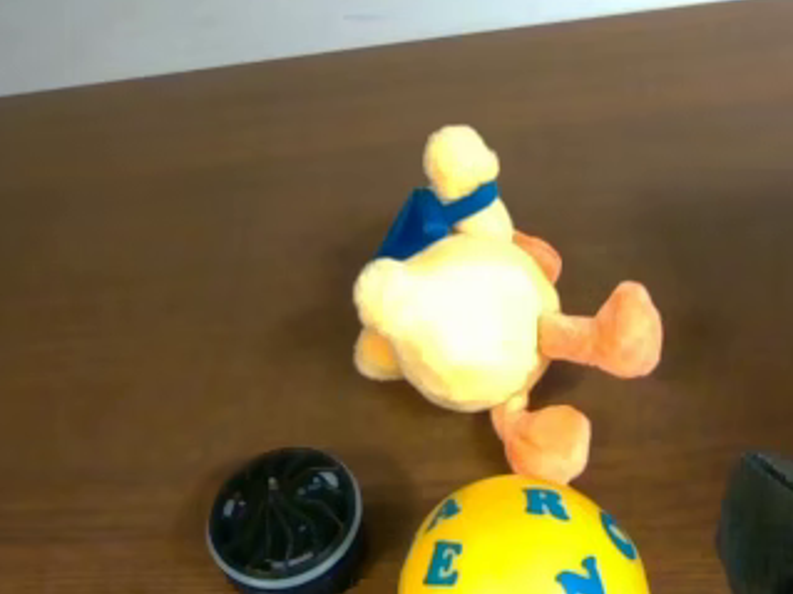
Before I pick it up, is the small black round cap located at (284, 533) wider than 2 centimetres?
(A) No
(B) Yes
(B) Yes
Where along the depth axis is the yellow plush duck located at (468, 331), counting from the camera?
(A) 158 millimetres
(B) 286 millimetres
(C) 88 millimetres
(B) 286 millimetres
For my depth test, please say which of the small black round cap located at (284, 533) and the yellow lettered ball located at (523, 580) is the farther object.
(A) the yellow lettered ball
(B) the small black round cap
(B) the small black round cap
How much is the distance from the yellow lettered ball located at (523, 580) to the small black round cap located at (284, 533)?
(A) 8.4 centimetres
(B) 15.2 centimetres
(A) 8.4 centimetres
